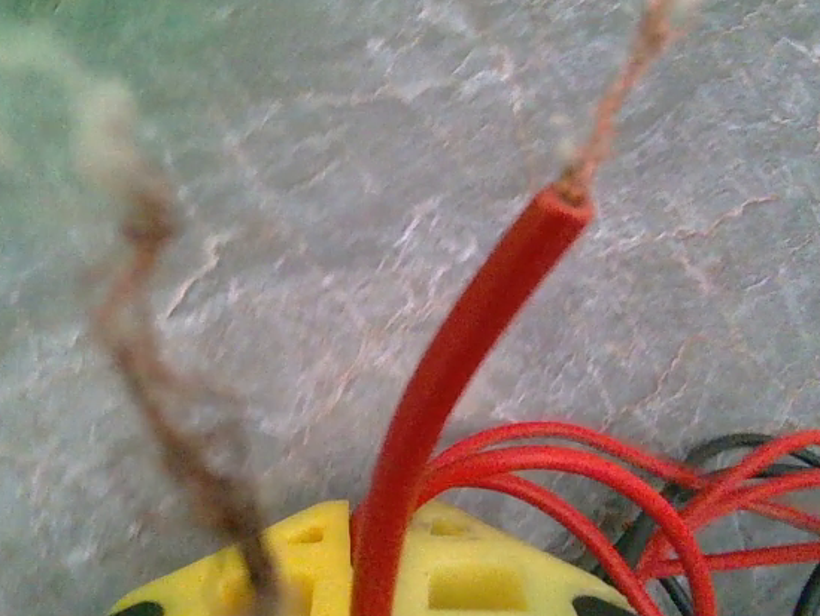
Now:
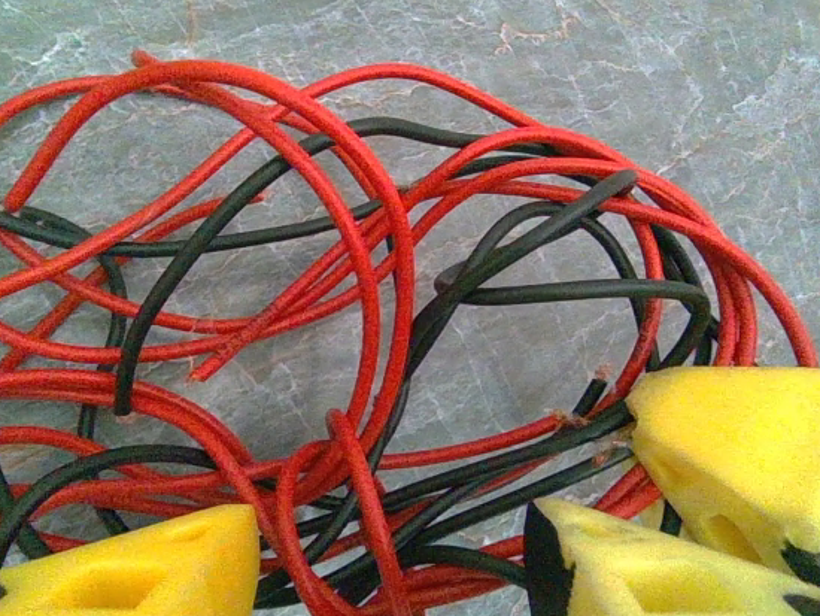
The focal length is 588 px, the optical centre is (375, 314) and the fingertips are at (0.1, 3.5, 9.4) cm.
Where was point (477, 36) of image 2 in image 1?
[795, 134]
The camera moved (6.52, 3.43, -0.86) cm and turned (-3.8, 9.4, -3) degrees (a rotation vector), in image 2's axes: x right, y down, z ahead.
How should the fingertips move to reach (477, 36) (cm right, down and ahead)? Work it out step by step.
In image 1: (795, 134)
Lens distortion: small
With the camera's turn undone = (795, 134) rotated by (3.8, -9.4, 3) degrees = (679, 128)
Parallax in x = 679 − 477 = 202 px
Pixels from centre = 679 − 375 = 304 px
Depth = (focal length × move right − pixels from centre × move ahead) ÷ parallax = (588 × 6.52 − 304 × (-0.86)) ÷ 202 = (3833.76 − (-261.44)) ÷ 202 = 4095.2 ÷ 202 = 20.3 cm
Right of the camera = (x − centre x) × depth ÷ focal length = (477 − 375) × 20.3 ÷ 588 = 3.5 cm
Down from the camera = (y − centre y) × depth ÷ focal length = (36 − 314) × 20.3 ÷ 588 = -9.6 cm
From the fingertips = (right, down, depth) − fingertips = (3.5, -9.6, 20.3) − (0.1, 3.5, 9.4) = (3.4, -13.1, 10.9) cm
Between the fingers? no
